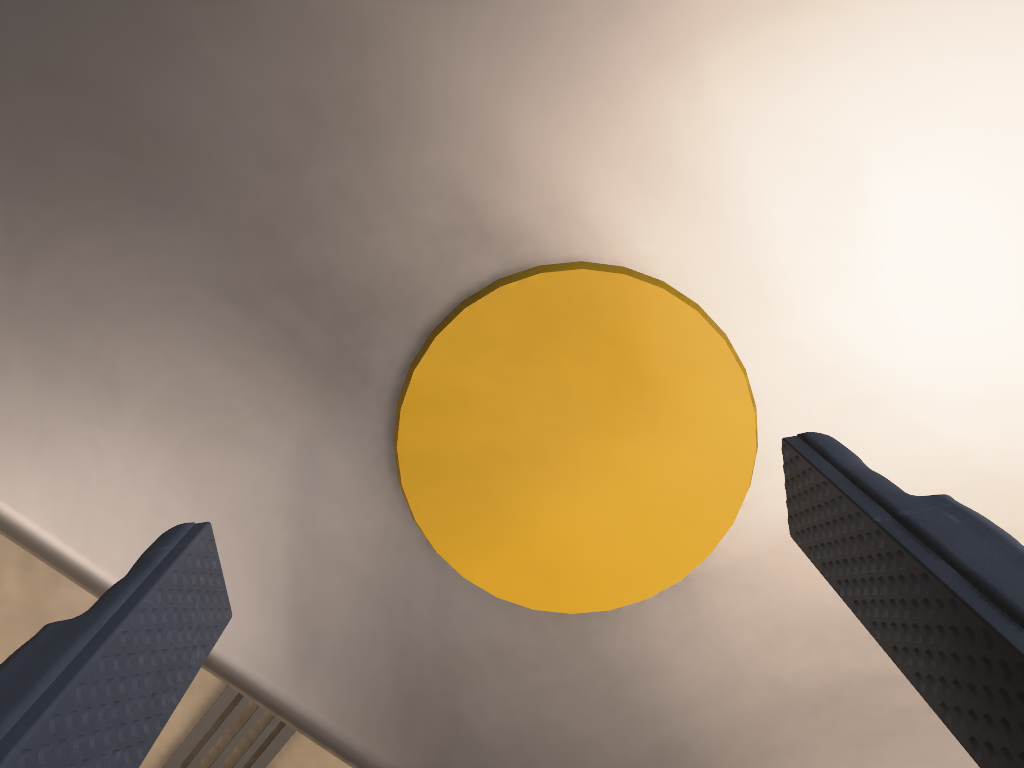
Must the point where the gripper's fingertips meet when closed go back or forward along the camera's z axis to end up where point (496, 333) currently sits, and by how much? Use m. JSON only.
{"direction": "forward", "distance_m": 0.067}

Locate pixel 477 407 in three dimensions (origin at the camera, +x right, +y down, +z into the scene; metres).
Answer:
(-0.011, 0.007, 0.278)

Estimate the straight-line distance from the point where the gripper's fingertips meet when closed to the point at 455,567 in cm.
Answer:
9.0

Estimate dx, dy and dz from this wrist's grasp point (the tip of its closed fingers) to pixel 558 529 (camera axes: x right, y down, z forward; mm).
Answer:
(17, 14, 82)

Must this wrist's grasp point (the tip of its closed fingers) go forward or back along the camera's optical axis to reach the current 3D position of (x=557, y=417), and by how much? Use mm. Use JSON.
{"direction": "forward", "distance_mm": 73}

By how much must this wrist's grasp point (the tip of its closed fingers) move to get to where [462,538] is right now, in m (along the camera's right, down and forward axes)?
(-0.013, 0.016, 0.082)

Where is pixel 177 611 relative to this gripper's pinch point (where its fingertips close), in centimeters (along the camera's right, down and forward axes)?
(-6.3, 1.2, -2.8)

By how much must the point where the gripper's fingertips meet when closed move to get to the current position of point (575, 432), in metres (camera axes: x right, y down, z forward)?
(0.022, -0.018, 0.075)

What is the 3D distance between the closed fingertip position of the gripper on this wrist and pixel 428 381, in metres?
0.081

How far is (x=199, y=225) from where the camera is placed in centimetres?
27.3

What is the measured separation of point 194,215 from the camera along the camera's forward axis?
27.2 cm

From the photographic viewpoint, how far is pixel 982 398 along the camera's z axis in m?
0.287

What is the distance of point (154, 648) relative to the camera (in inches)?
6.58

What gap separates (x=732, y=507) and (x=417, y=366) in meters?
0.109

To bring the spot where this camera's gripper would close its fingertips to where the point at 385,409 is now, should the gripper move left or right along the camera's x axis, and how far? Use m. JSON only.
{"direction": "left", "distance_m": 0.038}

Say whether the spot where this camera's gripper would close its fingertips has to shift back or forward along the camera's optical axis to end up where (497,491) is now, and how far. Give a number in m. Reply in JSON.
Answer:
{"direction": "forward", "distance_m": 0.079}

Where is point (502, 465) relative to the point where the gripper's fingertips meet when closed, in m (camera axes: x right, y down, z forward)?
(-0.001, -0.007, 0.077)

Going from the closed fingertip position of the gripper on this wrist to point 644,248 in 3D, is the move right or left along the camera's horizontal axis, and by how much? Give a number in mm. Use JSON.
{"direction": "right", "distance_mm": 43}

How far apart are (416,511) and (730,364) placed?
108 millimetres

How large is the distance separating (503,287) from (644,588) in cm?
10.8
